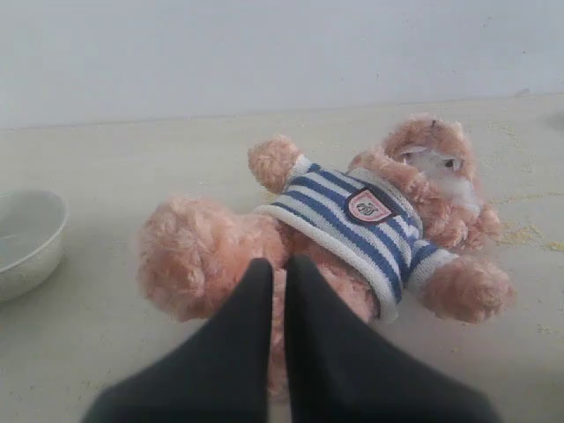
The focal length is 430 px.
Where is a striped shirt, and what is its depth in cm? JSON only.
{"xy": [353, 211], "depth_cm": 30.3}
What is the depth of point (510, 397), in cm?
27.3
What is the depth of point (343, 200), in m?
0.311
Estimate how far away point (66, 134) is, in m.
0.696
